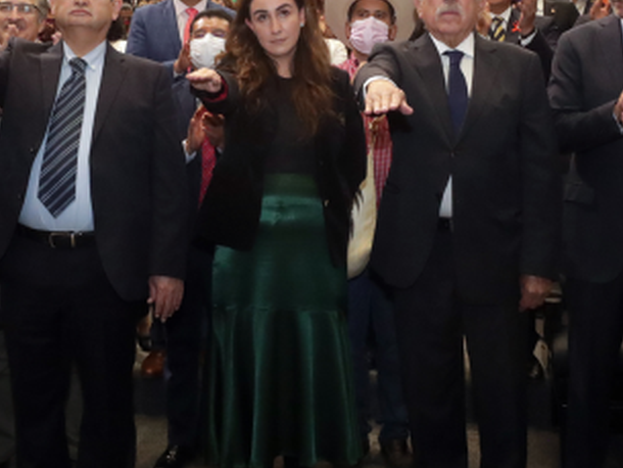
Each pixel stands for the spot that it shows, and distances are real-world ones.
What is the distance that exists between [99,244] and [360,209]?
3.29 ft

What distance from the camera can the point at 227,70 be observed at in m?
2.58

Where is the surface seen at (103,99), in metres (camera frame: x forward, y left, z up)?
(2.59, 0.58, 0.37)

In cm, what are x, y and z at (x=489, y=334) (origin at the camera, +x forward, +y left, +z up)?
(274, -50, -28)

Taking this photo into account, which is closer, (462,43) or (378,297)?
(462,43)

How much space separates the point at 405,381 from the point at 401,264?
1.16 feet

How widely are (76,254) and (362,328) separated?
1.41 meters

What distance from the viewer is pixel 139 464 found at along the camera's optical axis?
357 centimetres

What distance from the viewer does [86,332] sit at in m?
2.63

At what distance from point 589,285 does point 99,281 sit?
1.39 m

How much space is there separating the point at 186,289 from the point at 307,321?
104 cm

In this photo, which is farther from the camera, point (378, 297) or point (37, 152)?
point (378, 297)

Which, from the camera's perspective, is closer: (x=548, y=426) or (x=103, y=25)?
(x=103, y=25)

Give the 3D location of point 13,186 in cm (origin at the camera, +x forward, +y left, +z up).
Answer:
(254, 81, 13)

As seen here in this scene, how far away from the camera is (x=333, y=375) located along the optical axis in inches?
102

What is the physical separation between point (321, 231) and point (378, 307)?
3.84ft

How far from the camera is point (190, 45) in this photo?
2.97 m

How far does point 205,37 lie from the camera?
2924 millimetres

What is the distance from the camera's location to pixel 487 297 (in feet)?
8.81

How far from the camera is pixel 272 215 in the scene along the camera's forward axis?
8.41 feet

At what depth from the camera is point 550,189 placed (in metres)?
2.73
